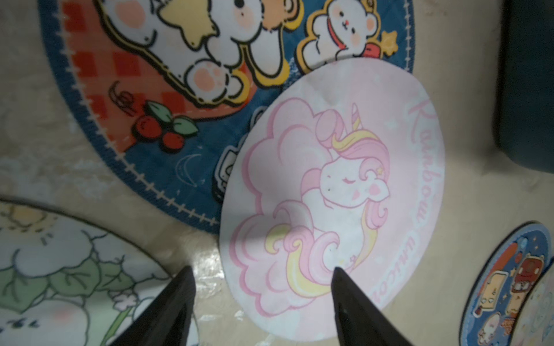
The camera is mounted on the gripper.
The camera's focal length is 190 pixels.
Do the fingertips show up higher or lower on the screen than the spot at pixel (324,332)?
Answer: higher
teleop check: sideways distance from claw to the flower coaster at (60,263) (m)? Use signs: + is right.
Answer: -0.09
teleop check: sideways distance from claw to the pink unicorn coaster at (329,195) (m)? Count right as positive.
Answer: 0.04
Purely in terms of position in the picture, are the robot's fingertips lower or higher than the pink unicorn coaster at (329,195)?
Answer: lower
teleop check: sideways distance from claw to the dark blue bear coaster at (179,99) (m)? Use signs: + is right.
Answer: -0.04
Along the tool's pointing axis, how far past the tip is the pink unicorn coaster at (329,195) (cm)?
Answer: 4
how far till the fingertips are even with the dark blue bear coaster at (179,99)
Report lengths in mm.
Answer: 25
